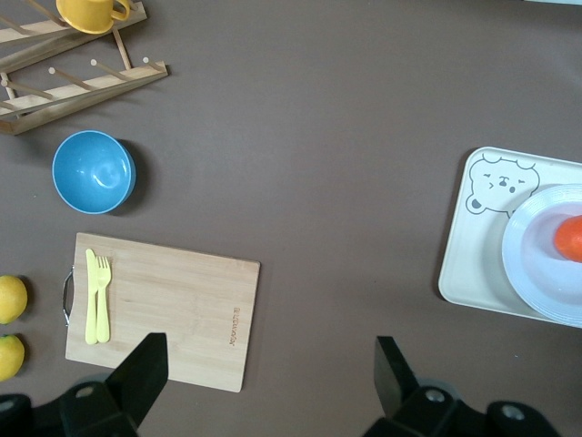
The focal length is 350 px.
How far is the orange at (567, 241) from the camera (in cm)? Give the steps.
Physical span ≈ 6.5 cm
Edge pixels: (567, 218), (567, 259)
Apparent span = 259 − 218 = 41 px
Distance from the camera = focal length × physical span ÷ apparent span = 350 × 6.5 ÷ 41 = 55.5 cm
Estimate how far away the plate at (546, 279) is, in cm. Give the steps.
Physical span ≈ 20.5 cm
Edge pixels: (541, 191), (541, 313)
Apparent span = 313 − 191 = 122 px
Distance from the camera = focal length × physical span ÷ apparent span = 350 × 20.5 ÷ 122 = 58.8 cm
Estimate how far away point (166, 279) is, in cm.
61.8
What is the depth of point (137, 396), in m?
0.12
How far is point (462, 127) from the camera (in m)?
0.58
